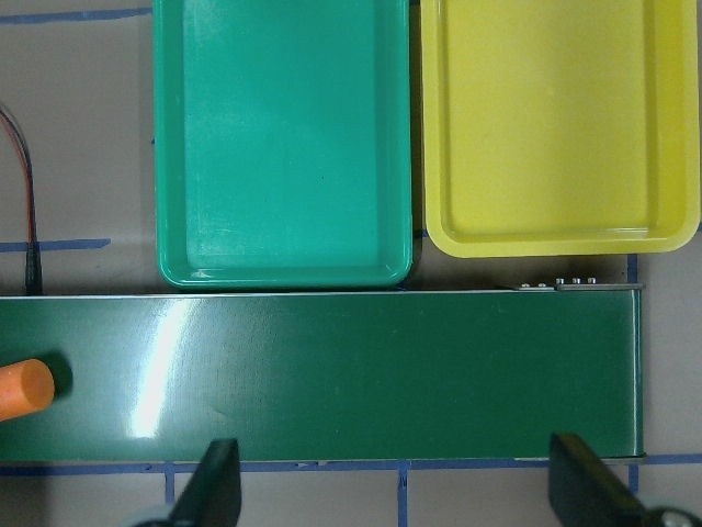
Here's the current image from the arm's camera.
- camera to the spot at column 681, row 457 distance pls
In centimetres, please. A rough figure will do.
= 52
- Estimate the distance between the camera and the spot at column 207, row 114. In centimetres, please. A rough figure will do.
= 52
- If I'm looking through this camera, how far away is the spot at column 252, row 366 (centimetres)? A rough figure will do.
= 46
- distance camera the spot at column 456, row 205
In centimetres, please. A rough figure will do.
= 52
